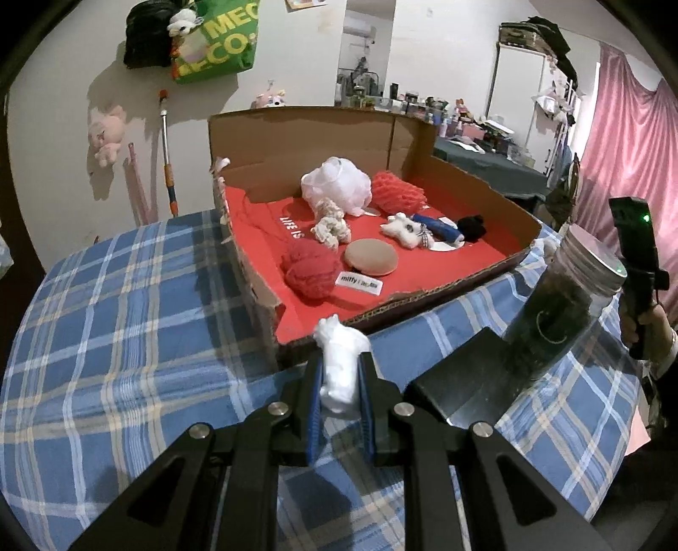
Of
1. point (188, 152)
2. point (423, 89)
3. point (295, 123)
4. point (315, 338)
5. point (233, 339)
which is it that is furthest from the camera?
point (423, 89)

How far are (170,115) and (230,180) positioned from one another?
0.94m

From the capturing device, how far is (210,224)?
298 mm

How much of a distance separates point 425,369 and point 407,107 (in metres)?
1.27

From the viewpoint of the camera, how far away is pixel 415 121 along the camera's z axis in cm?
36.1

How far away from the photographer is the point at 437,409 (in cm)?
9.2

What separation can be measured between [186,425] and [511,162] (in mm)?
1688

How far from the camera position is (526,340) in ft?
0.51

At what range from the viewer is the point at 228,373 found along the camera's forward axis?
15.7 centimetres

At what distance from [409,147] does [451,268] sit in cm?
26.2

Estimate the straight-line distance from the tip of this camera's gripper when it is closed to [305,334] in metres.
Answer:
0.03

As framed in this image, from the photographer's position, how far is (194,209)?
3.550 ft

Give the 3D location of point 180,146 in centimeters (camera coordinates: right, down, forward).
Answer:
(-70.0, -64.9, 85.1)

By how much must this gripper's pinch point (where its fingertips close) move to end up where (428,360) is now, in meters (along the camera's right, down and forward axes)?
(0.065, 0.013, 0.049)

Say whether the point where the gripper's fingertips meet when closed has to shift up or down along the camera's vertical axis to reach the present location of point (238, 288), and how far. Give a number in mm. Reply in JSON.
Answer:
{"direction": "up", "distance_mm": 40}

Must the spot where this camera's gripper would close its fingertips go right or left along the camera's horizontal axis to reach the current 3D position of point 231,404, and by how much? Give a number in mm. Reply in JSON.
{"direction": "left", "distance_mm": 67}

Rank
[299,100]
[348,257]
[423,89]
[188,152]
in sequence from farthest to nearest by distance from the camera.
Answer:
[423,89]
[299,100]
[188,152]
[348,257]

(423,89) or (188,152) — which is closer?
(188,152)

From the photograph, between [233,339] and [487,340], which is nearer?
[487,340]

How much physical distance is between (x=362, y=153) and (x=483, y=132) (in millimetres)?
1453

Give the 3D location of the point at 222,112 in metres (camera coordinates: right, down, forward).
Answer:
(-0.514, -0.797, 0.846)

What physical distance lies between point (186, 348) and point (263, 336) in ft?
0.22

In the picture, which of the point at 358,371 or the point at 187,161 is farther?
the point at 187,161

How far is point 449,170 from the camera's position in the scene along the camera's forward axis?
368mm

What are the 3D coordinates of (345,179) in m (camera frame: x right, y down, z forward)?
(0.008, -0.139, 0.293)

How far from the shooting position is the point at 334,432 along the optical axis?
0.451 feet

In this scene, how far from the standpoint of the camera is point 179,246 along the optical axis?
26.0 centimetres
